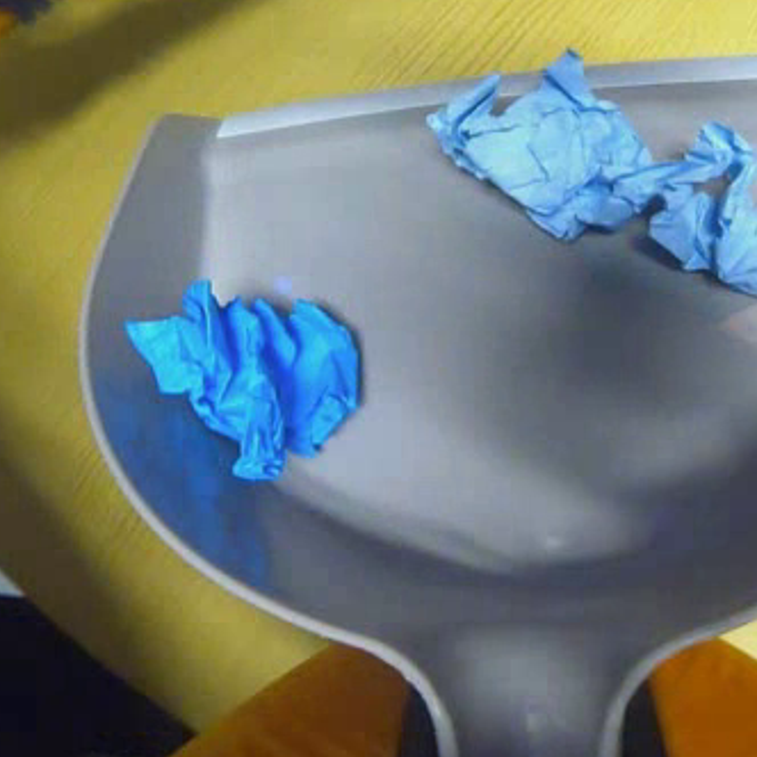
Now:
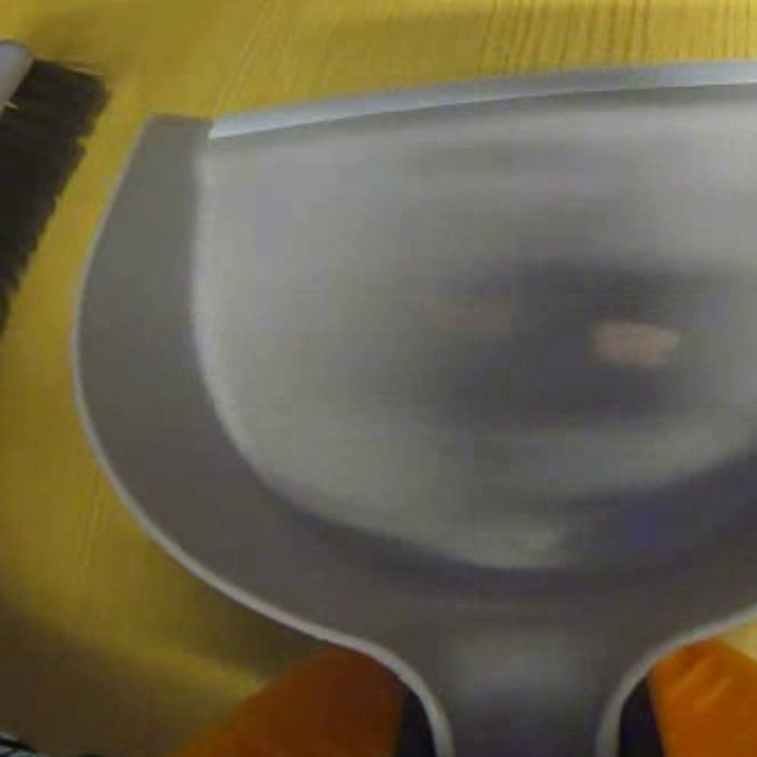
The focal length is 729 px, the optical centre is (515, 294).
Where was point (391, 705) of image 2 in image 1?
on the gripper
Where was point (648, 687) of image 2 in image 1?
on the gripper
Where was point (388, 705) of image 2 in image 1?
on the gripper
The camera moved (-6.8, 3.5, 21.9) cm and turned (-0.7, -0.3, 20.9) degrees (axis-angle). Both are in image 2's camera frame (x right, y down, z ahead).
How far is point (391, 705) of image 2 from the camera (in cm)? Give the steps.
Same point in image 1: it moves with the camera, so can't triangulate
Depth by eye ≈ 9.8 cm
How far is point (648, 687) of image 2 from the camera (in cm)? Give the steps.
Same point in image 1: it moves with the camera, so can't triangulate
Depth by eye ≈ 10.2 cm
